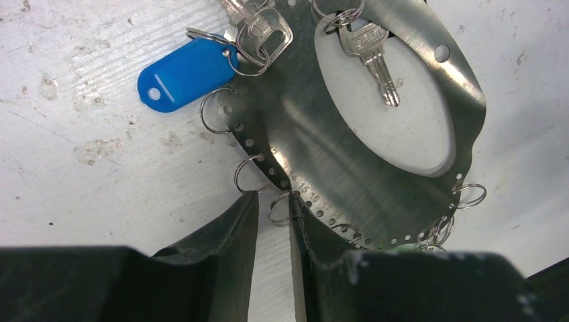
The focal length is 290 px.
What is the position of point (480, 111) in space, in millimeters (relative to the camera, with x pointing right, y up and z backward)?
(116, 31, -169)

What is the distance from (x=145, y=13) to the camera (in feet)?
0.41

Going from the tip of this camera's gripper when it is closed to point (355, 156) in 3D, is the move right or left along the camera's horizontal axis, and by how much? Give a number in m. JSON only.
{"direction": "right", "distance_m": 0.046}

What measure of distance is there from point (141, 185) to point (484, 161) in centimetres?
20.7

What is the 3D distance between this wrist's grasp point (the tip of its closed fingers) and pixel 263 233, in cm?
3.3

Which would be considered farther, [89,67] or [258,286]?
[258,286]

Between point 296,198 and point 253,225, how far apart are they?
2.2cm

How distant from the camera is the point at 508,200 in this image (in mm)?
201

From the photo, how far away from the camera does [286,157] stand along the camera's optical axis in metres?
0.15

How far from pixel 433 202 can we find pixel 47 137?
21.2 cm

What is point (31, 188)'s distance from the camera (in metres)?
0.14

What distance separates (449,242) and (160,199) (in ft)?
0.63

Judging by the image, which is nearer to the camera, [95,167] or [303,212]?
[303,212]

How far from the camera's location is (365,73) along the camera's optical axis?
152 millimetres

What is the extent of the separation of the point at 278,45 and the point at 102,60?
0.257 ft

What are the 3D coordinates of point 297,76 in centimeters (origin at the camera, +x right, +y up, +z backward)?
(0.7, 4.3, -14.1)

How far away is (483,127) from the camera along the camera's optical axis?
0.18 m

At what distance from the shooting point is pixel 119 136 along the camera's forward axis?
0.454ft

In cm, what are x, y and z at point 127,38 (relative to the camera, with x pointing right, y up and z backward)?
(-6.8, 5.5, -12.6)

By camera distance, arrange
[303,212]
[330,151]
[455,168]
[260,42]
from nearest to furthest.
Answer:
[303,212] < [260,42] < [330,151] < [455,168]

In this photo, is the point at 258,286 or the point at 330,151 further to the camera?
the point at 258,286

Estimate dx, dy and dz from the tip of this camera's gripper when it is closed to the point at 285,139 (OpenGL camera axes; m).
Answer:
(0.006, 0.030, -0.001)

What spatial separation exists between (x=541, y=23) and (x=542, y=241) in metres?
0.16

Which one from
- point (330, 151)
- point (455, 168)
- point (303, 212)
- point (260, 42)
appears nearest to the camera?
point (303, 212)

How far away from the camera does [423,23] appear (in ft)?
0.49

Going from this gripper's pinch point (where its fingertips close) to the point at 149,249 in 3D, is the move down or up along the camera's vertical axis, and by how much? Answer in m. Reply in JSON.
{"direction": "down", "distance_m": 0.030}

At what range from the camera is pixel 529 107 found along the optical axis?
17.9 centimetres
